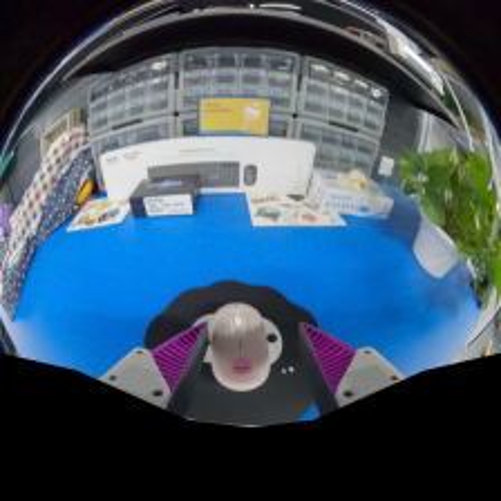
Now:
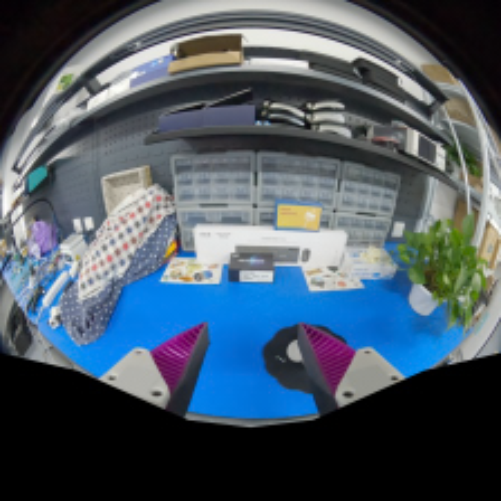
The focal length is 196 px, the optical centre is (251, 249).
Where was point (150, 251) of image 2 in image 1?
[60, 196]
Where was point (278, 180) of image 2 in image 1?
[207, 77]
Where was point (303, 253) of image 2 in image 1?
[245, 172]
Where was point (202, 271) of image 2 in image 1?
[109, 210]
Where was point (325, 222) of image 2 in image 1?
[281, 131]
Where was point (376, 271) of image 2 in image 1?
[363, 204]
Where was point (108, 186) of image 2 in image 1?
[46, 143]
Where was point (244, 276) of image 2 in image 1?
[151, 206]
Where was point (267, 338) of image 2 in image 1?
[158, 308]
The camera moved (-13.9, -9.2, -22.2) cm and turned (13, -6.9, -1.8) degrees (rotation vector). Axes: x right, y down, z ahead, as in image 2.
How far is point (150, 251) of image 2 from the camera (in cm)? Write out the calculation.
Same point in image 1: (60, 196)
Lens distortion: too large to triangulate
Depth ≈ 62.6 cm
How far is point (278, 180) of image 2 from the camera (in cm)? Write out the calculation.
Same point in image 1: (207, 77)
Lens distortion: too large to triangulate
Depth ≈ 61.9 cm
